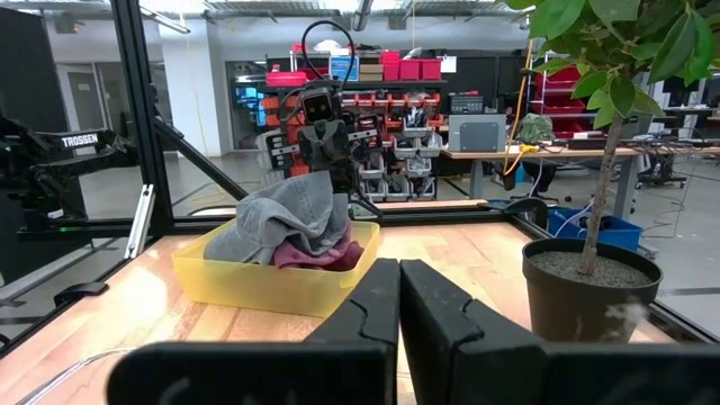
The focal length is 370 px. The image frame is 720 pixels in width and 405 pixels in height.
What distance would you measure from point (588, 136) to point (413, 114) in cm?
137.2

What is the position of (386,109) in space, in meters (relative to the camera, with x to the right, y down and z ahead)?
(0.155, -0.598, 2.310)

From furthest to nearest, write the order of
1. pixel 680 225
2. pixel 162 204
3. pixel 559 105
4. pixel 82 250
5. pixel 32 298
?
pixel 559 105 → pixel 680 225 → pixel 82 250 → pixel 32 298 → pixel 162 204

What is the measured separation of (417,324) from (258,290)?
16.21 inches

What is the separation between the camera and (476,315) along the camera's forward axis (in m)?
0.065

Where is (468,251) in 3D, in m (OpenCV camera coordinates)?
(0.188, 0.084, 0.642)

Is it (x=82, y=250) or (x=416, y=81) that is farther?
(x=82, y=250)

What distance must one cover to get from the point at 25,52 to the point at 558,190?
435.3cm

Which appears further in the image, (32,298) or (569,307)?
(32,298)

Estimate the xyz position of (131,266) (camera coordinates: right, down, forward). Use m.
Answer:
(-0.387, 0.104, 0.605)

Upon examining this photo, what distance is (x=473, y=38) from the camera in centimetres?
487.4

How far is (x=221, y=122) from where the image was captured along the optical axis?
520.4cm

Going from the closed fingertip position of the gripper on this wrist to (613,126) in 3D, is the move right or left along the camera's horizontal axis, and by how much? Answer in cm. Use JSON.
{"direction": "right", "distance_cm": 21.8}

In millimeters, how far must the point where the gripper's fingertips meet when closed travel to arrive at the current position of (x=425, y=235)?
622

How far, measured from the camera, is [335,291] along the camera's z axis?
42.8cm

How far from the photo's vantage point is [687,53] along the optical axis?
0.247 meters

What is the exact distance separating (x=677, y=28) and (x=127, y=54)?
2.518 feet

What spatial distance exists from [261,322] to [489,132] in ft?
7.152

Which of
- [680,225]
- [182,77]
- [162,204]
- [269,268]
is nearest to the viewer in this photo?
[269,268]

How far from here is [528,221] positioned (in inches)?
29.49

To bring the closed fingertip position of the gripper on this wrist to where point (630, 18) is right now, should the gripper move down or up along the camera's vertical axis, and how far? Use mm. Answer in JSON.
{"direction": "up", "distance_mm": 140}

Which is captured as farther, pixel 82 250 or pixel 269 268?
pixel 82 250

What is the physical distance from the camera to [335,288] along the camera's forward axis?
427mm

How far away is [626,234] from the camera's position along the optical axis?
2.590m

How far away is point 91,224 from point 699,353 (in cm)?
93.7

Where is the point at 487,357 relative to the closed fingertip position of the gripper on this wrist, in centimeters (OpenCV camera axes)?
(0.6, 0.1, -6.2)

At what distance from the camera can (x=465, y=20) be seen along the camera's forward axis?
4822mm
